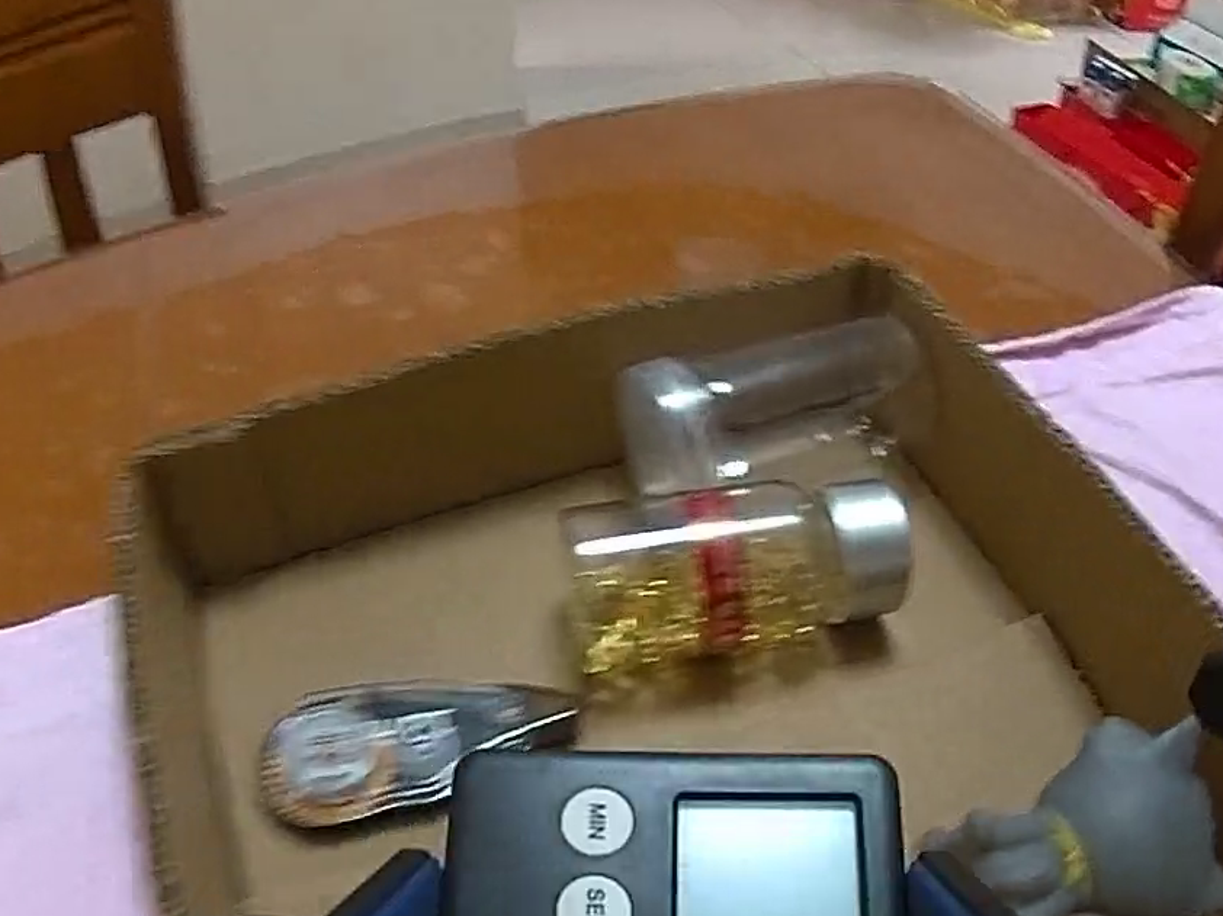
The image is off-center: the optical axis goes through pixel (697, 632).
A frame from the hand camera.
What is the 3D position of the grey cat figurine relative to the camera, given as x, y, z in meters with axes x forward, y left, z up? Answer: (0.235, -0.105, -0.050)
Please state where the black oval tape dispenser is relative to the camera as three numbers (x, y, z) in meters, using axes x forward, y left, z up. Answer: (0.275, 0.072, -0.035)
